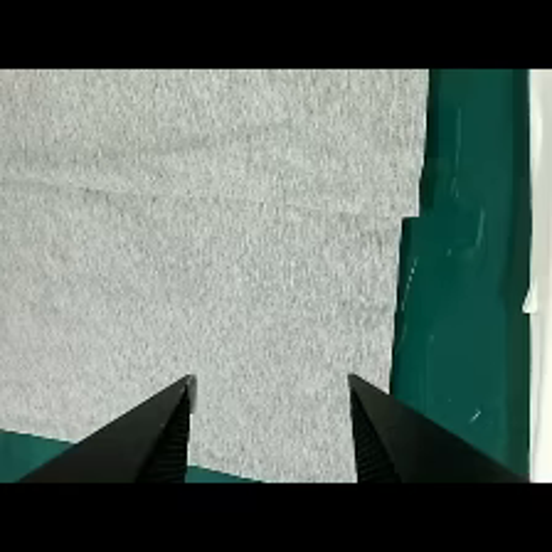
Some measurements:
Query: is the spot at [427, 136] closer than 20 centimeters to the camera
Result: no
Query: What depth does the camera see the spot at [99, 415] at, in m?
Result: Its depth is about 0.438 meters.
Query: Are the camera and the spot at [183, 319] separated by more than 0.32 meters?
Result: yes
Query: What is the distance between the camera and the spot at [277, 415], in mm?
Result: Maybe 393 millimeters.
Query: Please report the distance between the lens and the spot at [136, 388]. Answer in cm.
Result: Estimated at 42.4 centimeters.
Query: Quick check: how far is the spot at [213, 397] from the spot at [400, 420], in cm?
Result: approx 28.5 centimeters
